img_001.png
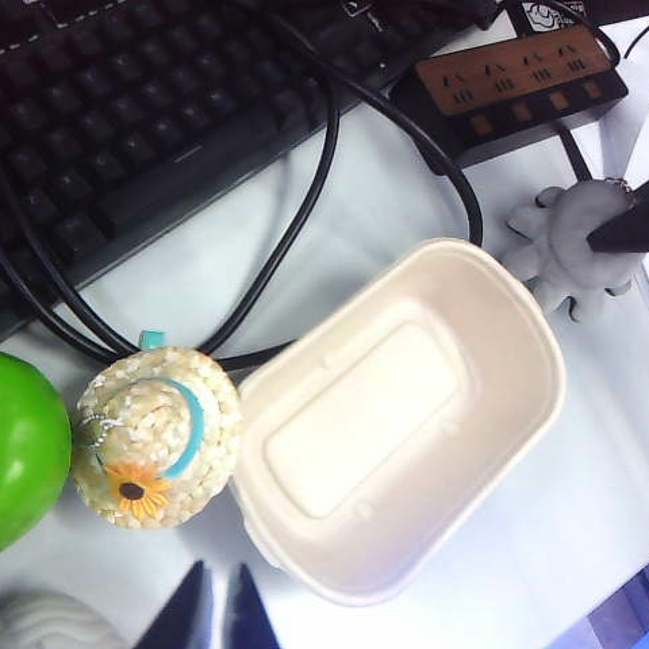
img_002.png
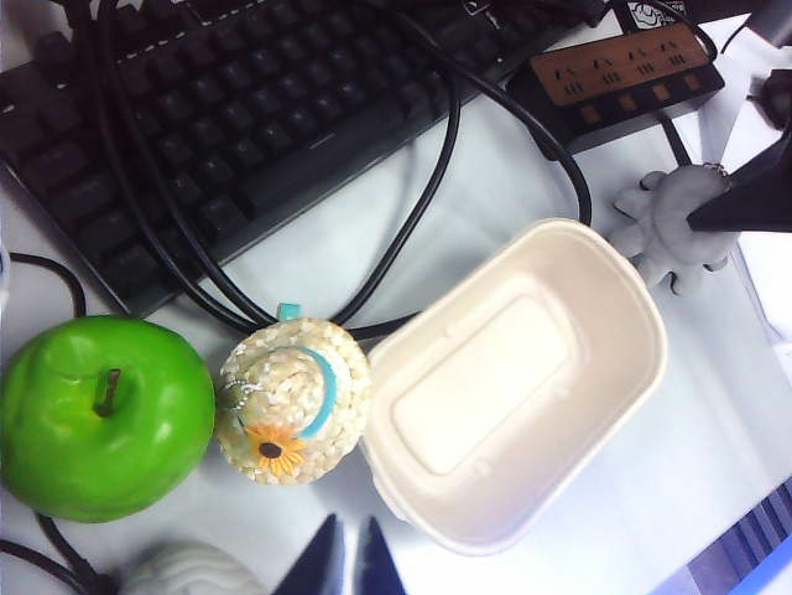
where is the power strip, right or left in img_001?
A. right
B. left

A

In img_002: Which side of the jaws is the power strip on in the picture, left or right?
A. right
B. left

A

